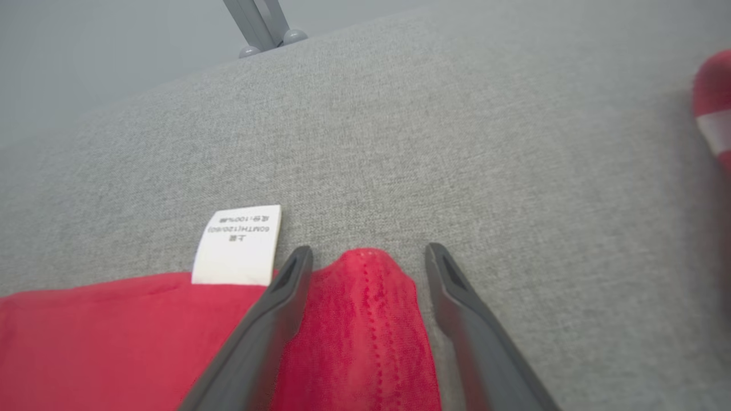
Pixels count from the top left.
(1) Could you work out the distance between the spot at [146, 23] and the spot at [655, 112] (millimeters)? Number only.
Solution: 543
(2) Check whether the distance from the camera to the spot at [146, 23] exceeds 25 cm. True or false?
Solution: True.
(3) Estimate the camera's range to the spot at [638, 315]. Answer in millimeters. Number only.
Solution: 74
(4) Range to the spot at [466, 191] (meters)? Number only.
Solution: 0.101
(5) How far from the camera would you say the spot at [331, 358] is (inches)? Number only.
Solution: 3.3
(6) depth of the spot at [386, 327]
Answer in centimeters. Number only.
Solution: 8.4
